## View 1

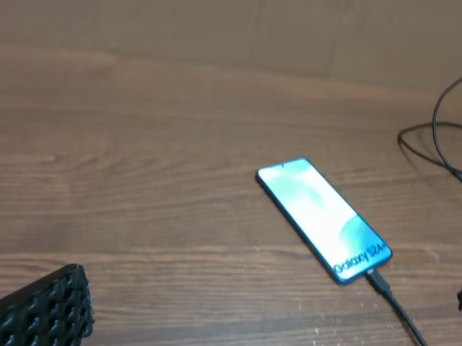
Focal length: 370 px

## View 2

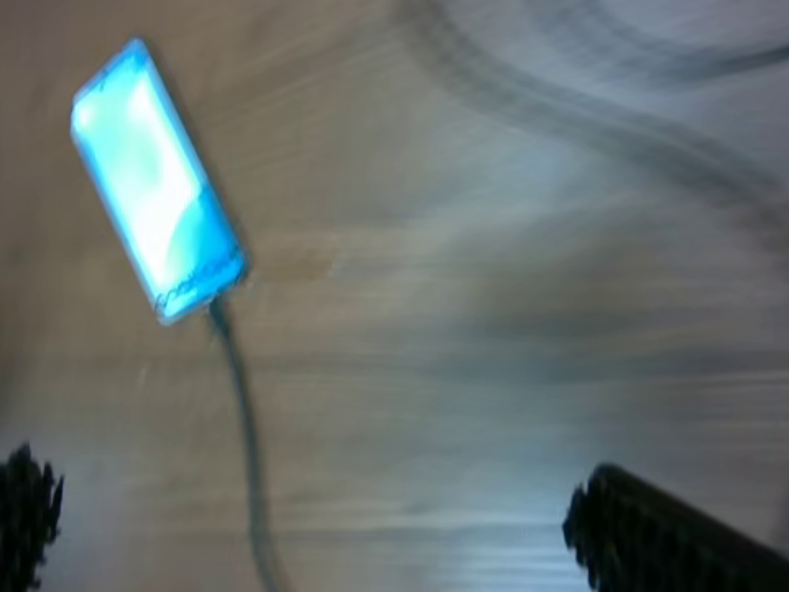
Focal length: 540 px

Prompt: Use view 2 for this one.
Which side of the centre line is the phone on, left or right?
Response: left

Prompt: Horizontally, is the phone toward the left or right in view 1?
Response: right

